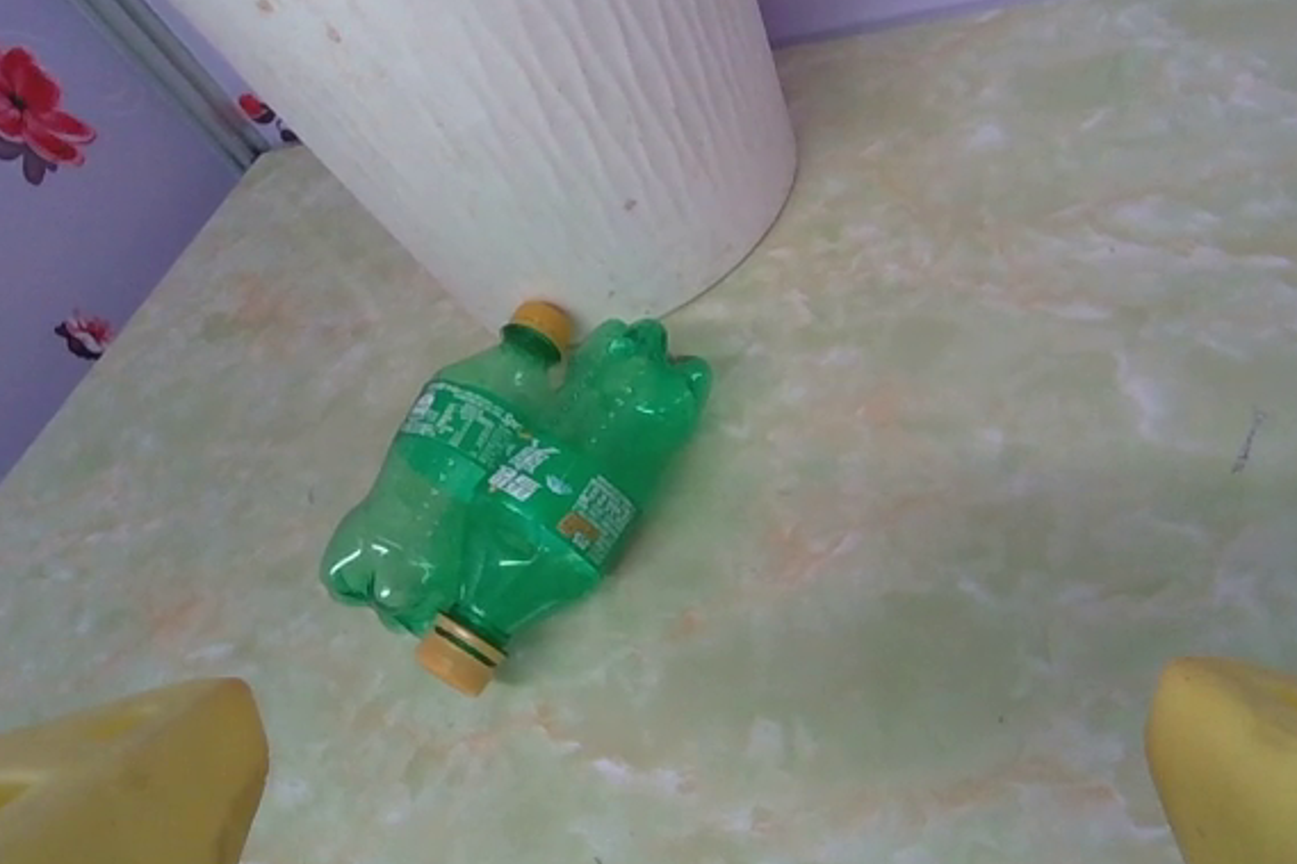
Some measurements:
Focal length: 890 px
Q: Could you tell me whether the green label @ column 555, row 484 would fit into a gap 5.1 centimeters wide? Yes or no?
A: yes
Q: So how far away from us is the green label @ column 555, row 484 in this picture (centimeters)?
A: 34
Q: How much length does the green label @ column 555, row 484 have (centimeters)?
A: 5
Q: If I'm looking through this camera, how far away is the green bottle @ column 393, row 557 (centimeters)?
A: 36
